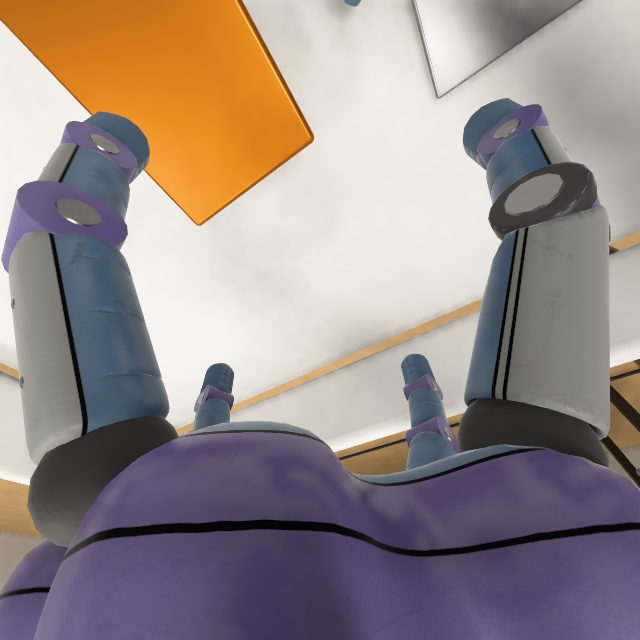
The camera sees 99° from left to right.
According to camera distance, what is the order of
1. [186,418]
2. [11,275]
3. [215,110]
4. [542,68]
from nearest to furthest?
[11,275] → [215,110] → [542,68] → [186,418]

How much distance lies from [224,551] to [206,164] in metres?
0.359

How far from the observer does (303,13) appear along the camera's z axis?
30.2cm

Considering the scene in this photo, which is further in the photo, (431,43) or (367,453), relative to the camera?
(367,453)

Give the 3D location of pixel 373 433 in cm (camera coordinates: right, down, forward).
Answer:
(10.6, 22.5, 54.4)

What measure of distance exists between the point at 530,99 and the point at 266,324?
55.1cm

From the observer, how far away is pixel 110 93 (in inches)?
10.26

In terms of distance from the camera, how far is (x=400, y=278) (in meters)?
0.537

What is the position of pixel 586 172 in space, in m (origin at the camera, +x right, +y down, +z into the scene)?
(0.062, -0.034, 0.063)

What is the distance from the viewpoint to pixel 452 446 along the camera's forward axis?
152 mm

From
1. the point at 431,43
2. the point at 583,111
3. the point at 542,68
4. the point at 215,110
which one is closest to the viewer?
the point at 215,110

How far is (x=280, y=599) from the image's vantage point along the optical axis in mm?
22

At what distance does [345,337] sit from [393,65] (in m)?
0.466

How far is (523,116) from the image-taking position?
0.091m

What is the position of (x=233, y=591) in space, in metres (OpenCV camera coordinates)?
(-0.007, 0.022, 0.022)

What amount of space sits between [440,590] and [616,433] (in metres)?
4.467

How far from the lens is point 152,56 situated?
245 mm

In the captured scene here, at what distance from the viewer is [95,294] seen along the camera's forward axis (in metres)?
0.059

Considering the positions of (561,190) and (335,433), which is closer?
(561,190)

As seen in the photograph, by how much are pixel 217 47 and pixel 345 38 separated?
0.163 meters

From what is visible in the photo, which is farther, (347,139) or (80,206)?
(347,139)

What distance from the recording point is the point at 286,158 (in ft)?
0.994

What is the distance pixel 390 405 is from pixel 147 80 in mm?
581
